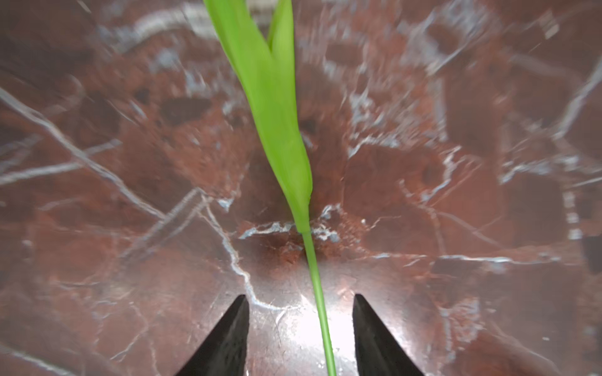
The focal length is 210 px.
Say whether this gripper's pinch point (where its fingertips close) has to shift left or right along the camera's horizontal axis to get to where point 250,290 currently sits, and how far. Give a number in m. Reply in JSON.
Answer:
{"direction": "left", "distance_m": 0.027}

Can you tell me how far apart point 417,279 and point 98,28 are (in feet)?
0.704

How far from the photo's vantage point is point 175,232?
117mm

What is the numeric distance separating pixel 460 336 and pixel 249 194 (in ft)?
0.490

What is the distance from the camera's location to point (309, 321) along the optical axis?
0.123m

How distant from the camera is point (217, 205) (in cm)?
11.6

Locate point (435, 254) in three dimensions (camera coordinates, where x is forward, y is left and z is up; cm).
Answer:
(12.3, -7.9, -3.7)

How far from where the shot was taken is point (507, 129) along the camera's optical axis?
4.68 inches

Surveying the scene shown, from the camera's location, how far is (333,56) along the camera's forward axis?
11.2cm

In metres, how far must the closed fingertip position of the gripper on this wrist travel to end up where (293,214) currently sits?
0.041

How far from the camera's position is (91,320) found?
11.9 centimetres

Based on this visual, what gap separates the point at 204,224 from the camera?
0.383ft

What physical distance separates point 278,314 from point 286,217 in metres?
0.053

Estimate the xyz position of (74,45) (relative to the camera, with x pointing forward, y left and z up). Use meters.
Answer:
(0.108, 0.116, 0.068)

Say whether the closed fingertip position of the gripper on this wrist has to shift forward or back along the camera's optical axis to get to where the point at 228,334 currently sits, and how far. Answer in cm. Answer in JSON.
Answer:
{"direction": "back", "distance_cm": 2.3}

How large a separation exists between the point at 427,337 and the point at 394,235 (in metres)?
0.063

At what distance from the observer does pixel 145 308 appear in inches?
4.69

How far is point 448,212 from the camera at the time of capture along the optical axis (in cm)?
12.1

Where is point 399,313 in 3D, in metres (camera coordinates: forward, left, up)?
(0.125, -0.059, -0.070)

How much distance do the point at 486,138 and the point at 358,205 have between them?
80 mm

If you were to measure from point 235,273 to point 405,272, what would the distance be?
0.098 meters

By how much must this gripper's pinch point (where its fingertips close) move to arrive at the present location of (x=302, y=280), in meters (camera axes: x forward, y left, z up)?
(0.027, -0.002, 0.001)
